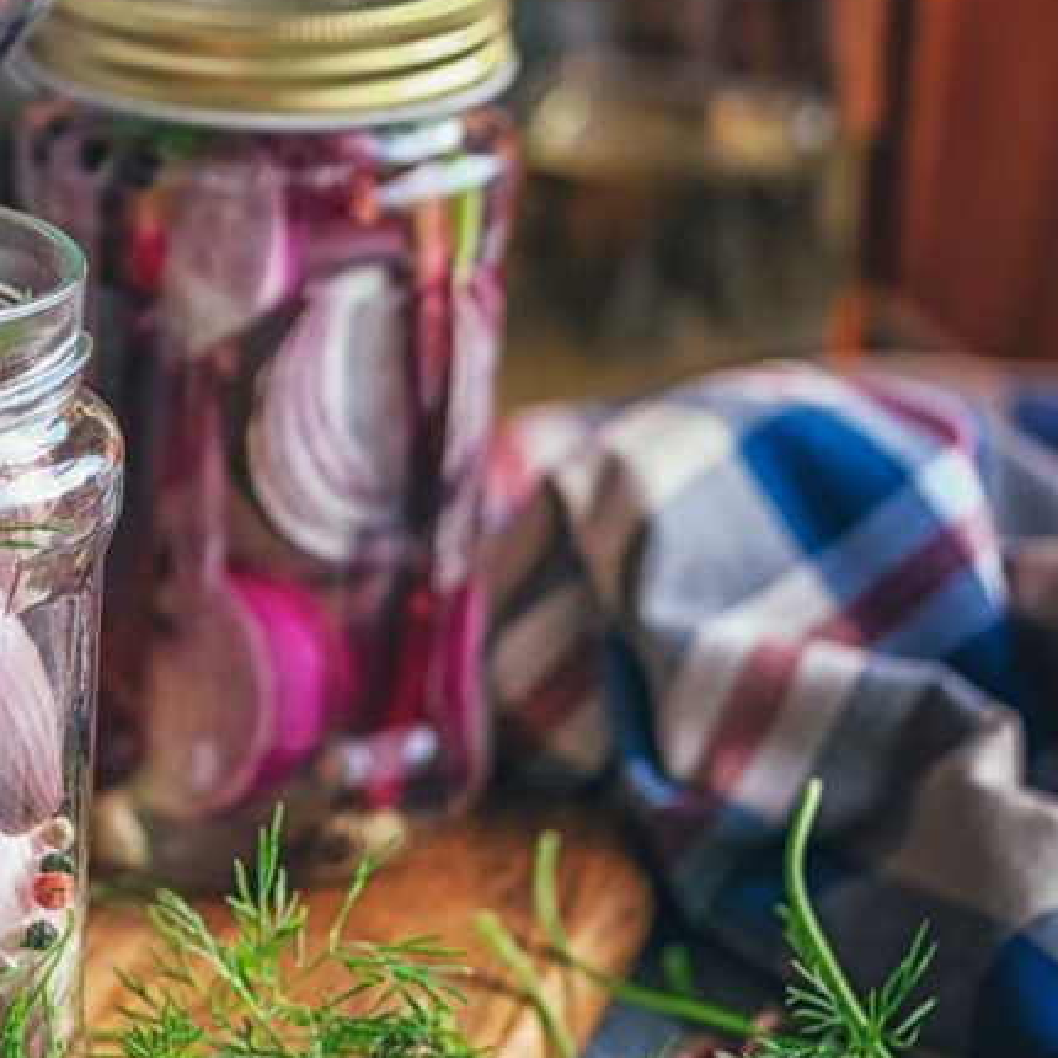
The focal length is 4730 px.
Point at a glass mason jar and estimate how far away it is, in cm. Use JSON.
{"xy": [284, 353], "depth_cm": 79.1}
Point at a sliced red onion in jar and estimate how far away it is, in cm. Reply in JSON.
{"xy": [335, 419], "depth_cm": 80.1}
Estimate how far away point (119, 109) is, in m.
0.791
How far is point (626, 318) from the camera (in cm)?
102.5
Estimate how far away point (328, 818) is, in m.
0.824
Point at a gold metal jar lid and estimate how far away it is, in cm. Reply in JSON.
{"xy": [284, 11], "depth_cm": 78.6}
